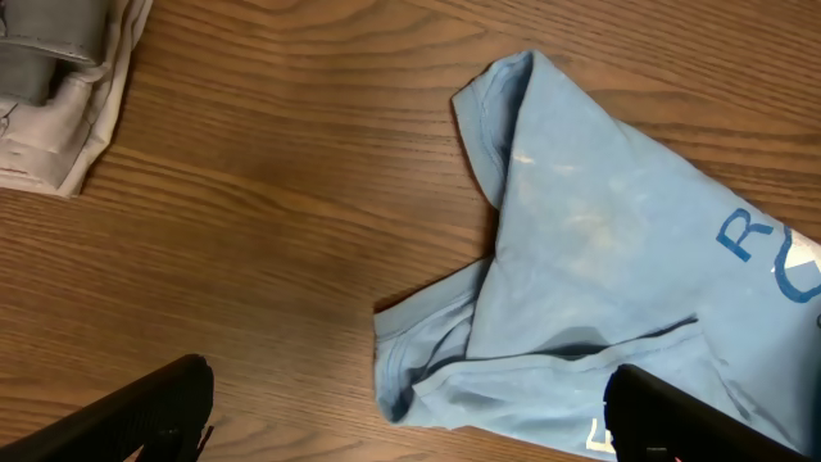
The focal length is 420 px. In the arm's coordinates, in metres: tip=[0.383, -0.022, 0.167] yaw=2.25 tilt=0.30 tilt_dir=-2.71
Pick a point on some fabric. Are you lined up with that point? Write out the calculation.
Fabric: at (643, 273)
Going straight down, the gripper lands at: (389, 239)
Error right in the image ≈ 0.160 m
Error up in the image ≈ -0.019 m
Image right, in the arm's axes = (cos(yaw), sin(yaw)) = (cos(2.25), sin(2.25)) = (-0.628, 0.778)
Image up, in the arm's axes = (-sin(yaw), cos(yaw)) = (-0.778, -0.628)
Move = error right × image right + error up × image up = 0.160 × (-0.628, 0.778) + (-0.019) × (-0.778, -0.628) = (-0.086, 0.136) m
Goal = tip + move = (0.383, -0.022) + (-0.086, 0.136) = (0.297, 0.114) m
Distance to move = √((-0.086)² + 0.136²) = 0.161 m
Lined up (within 0.02 m)? 0.161 ≥ 0.02, so no
